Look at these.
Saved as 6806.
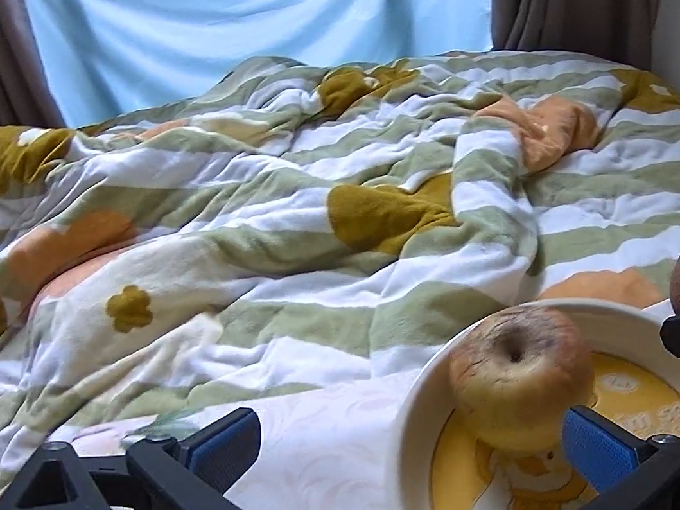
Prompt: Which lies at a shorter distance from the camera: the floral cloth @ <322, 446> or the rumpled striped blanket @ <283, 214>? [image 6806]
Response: the floral cloth

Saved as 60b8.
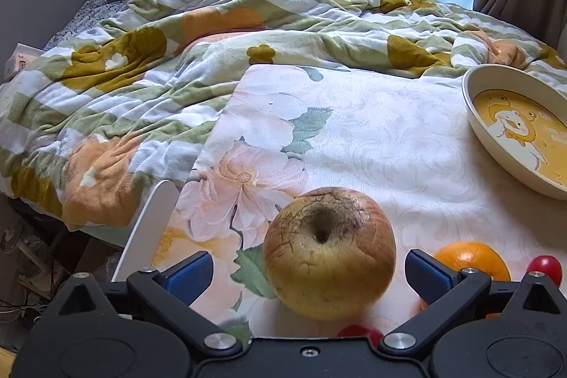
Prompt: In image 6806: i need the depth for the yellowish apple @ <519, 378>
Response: 8.1 inches

